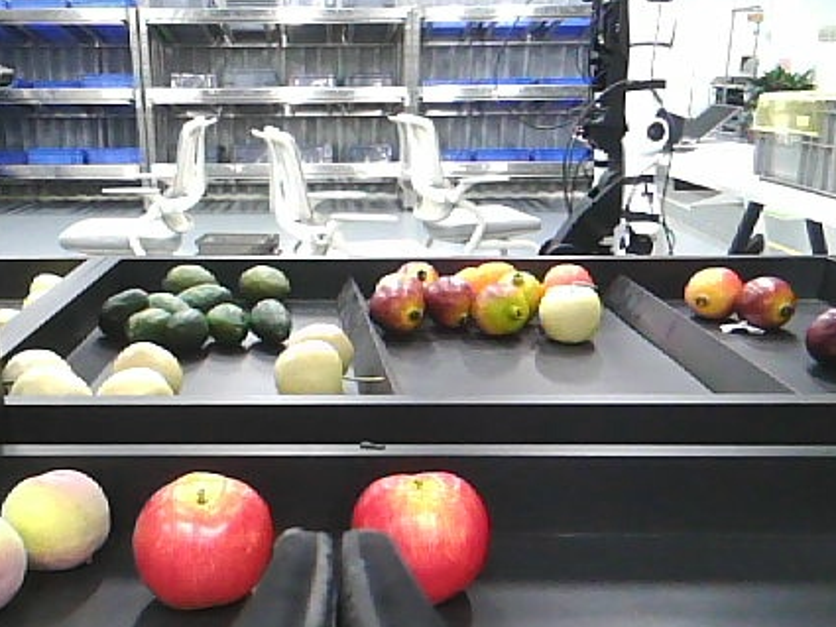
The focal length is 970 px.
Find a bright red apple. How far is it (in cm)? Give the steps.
Position in the image: (768, 301)
Edge pixels: (756, 324), (779, 277)
Size in the image = sqrt((779 - 756)^2 + (324 - 277)^2) = 52 px
Actual size: about 7.4 cm
Depth = focal length * actual size / size in the image = 970 * 7.4 / 52 = 138.0 cm
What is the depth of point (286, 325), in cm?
130.9
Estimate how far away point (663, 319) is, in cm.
133.0
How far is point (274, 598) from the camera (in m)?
0.10
